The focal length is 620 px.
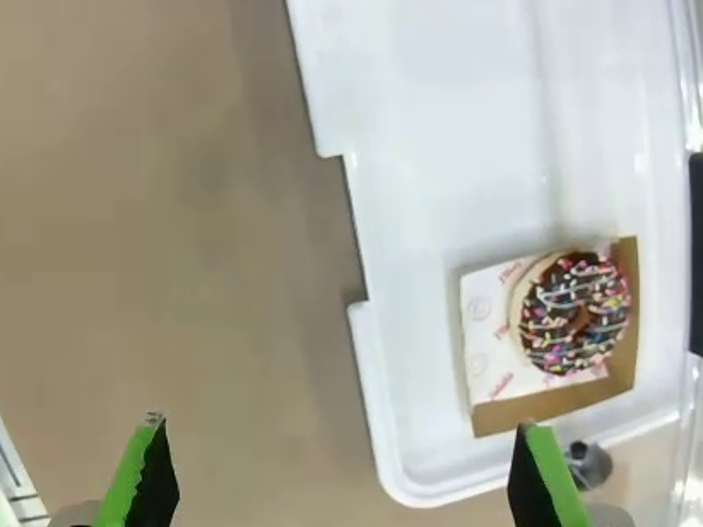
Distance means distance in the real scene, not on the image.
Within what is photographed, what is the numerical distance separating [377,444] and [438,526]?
0.130m

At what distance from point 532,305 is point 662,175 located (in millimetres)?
158

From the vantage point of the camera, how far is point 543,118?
409 mm

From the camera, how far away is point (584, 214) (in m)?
0.434

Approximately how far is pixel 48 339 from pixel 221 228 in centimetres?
14.6

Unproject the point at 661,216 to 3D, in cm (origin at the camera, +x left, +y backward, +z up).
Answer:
(-24.5, -44.9, 3.8)

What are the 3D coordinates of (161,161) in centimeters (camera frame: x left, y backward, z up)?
(11.9, -37.6, 6.5)

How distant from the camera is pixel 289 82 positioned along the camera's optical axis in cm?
37.9

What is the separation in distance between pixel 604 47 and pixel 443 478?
1.126 ft

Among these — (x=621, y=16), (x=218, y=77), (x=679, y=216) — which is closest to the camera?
(x=218, y=77)

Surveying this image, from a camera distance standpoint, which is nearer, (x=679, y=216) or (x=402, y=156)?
(x=402, y=156)

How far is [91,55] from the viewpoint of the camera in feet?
1.146

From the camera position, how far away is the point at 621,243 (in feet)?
1.362

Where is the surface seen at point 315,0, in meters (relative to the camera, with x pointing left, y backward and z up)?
(0.020, -0.347, 0.157)

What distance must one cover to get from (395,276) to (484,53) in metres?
0.161

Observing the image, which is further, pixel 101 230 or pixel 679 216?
pixel 679 216

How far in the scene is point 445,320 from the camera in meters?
0.434

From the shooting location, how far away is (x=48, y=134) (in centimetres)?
35.7

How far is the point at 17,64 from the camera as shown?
1.117ft

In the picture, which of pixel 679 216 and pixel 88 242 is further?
pixel 679 216

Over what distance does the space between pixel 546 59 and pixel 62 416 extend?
0.427 meters

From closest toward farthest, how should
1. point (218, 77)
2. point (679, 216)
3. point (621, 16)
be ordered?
point (218, 77) → point (621, 16) → point (679, 216)

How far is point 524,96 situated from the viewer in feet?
1.319
